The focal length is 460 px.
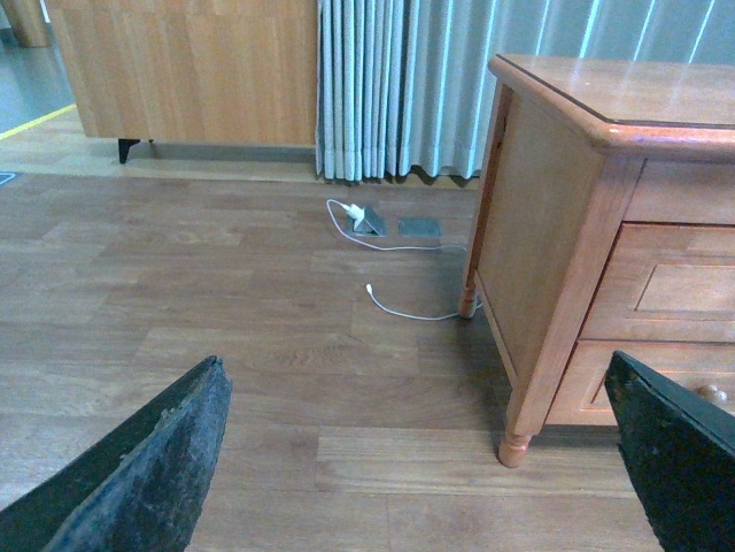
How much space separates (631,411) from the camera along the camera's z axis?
0.296ft

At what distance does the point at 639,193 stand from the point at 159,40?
146.1 cm

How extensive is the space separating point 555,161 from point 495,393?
1.493ft

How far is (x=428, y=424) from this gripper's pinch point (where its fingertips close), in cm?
69.0

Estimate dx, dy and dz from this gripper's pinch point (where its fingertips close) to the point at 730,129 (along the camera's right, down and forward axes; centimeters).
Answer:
(29.8, -15.0, 28.1)

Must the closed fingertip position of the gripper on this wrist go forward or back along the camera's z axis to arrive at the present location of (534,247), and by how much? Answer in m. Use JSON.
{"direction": "forward", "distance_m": 0.472}

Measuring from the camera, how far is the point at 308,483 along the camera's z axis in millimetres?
654

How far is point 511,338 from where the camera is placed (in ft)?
2.213

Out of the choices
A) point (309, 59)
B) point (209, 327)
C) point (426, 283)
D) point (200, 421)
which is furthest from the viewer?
point (309, 59)

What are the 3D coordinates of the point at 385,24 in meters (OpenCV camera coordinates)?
(0.053, -0.746, 1.318)

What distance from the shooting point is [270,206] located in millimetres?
1422

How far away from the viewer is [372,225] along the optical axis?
1.306 meters

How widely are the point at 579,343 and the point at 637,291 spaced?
0.281 feet

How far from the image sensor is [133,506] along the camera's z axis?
6.8 cm

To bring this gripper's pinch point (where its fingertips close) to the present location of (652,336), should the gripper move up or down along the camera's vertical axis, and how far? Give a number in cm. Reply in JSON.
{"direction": "down", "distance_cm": 4.0}

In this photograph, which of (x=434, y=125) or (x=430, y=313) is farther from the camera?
(x=434, y=125)

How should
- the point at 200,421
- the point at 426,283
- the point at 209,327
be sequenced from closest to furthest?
1. the point at 200,421
2. the point at 209,327
3. the point at 426,283

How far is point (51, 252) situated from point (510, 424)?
3.779 ft

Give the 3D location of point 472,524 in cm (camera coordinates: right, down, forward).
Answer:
(14.2, 32.5, 61.1)

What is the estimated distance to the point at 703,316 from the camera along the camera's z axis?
50.3cm

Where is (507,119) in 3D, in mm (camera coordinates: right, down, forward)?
(218, -255, 711)

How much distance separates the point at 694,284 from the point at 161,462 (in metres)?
0.557

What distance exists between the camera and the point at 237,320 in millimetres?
959

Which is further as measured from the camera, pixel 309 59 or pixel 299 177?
pixel 299 177

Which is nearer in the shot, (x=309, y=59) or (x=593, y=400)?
(x=593, y=400)

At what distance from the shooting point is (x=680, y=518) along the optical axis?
0.256 feet

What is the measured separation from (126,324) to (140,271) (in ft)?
0.646
